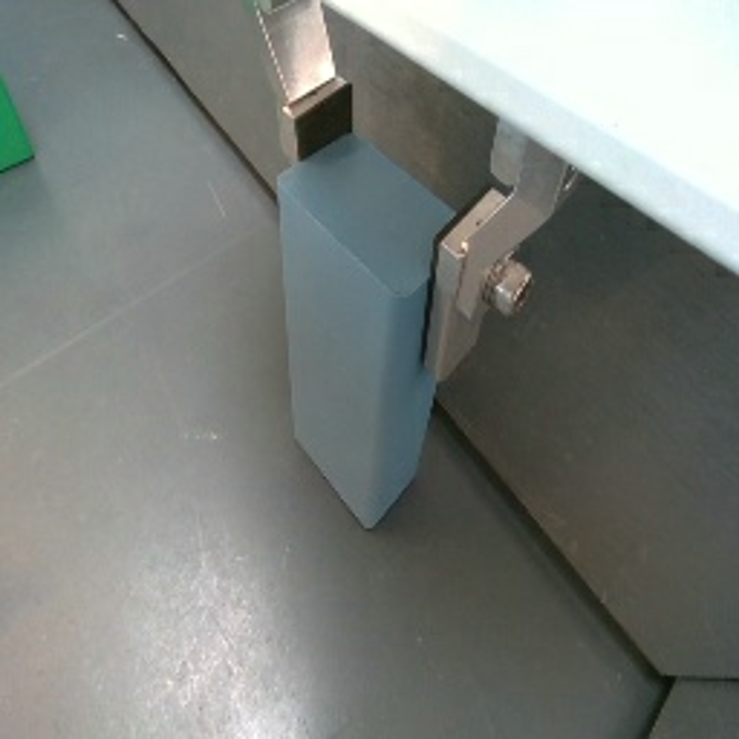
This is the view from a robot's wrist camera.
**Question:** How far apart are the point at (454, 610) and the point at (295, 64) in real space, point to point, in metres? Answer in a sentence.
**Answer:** A string stretched from the point at (454, 610) to the point at (295, 64) would measure 0.156 metres.

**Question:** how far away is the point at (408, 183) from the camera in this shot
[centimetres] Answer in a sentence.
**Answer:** Measured from the camera, the point at (408, 183) is 13.0 centimetres away.

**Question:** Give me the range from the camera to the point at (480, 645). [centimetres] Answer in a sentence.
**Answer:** Measured from the camera, the point at (480, 645) is 17.3 centimetres away.

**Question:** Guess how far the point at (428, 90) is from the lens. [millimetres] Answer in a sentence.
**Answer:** In this image, the depth of the point at (428, 90) is roughly 216 millimetres.

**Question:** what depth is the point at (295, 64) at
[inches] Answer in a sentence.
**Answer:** From the lens, the point at (295, 64) is about 4.9 inches away.

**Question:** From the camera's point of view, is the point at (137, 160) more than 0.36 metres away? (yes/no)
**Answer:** No.

